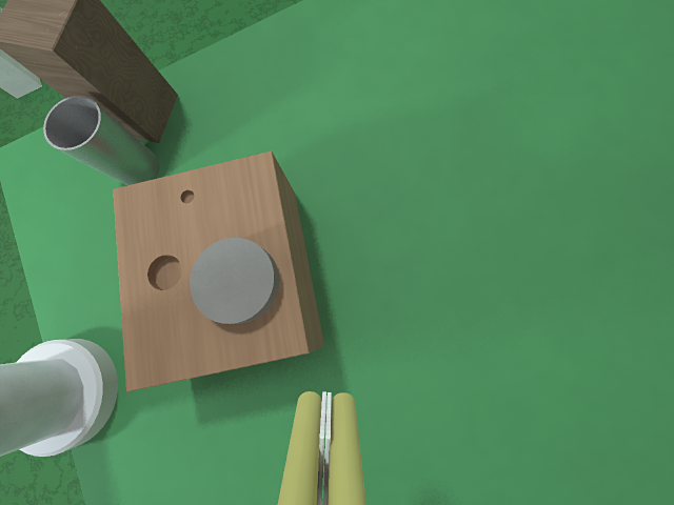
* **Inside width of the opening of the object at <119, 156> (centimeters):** 4 centimeters
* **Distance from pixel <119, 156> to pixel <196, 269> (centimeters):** 15 centimeters
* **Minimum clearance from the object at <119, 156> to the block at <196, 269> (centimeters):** 4 centimeters
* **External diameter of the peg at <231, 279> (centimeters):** 5 centimeters
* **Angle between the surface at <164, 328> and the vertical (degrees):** 90 degrees
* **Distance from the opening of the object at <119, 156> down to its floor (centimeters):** 7 centimeters
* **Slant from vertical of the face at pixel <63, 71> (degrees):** 0 degrees
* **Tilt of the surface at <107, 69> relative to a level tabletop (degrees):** 90 degrees
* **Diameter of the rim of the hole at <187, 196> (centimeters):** 1 centimeter
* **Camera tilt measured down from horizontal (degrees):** 77 degrees
